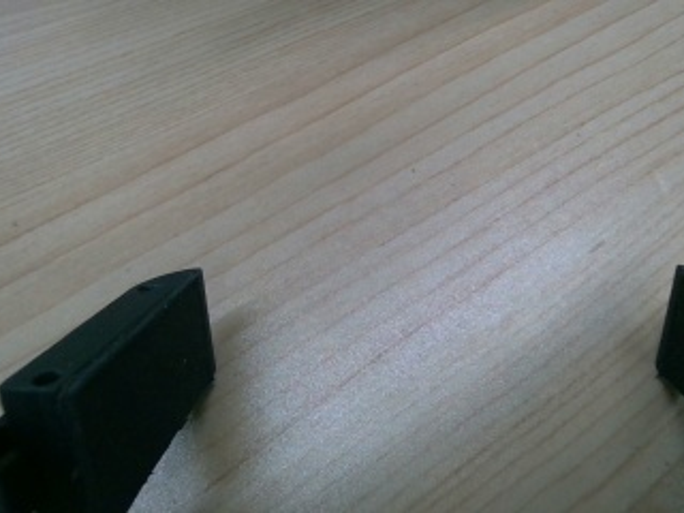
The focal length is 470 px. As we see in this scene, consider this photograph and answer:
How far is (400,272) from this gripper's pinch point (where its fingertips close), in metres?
0.033

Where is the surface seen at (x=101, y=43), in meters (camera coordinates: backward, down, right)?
(-0.203, -0.089, -0.100)

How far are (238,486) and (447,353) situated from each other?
6.6cm

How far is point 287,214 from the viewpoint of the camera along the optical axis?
15.8 centimetres

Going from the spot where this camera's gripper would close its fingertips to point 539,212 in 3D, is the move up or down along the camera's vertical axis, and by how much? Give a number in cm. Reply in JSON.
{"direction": "up", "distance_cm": 2.2}

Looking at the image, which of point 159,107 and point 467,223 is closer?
point 467,223

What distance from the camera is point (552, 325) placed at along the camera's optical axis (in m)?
0.133

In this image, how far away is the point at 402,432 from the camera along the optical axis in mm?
124

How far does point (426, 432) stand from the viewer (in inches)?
4.84

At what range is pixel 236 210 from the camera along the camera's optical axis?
0.160m

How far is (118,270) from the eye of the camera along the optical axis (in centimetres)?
15.2

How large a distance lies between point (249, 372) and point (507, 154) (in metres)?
0.114

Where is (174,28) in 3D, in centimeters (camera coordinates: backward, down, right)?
(-20.5, -9.7, -7.1)

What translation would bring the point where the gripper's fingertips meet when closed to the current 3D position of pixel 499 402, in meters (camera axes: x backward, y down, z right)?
(-0.013, 0.033, 0.023)

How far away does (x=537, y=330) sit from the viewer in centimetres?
13.3

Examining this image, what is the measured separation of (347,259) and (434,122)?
0.065 m

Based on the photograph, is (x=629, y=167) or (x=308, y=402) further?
(x=629, y=167)

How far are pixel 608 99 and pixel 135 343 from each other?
183 millimetres

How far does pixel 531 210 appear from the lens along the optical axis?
0.498ft

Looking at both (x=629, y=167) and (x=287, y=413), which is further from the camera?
(x=629, y=167)

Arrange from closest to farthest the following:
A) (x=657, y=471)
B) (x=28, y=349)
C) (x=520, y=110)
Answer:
(x=657, y=471)
(x=28, y=349)
(x=520, y=110)

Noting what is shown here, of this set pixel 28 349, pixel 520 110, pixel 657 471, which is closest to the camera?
pixel 657 471

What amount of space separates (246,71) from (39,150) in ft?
0.264

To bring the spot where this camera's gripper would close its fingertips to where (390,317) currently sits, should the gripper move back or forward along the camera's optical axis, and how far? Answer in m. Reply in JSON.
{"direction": "forward", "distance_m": 0.027}

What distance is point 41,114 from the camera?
186mm

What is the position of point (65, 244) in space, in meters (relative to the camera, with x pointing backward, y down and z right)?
(-0.158, -0.004, -0.089)

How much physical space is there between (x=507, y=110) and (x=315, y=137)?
7.4 centimetres
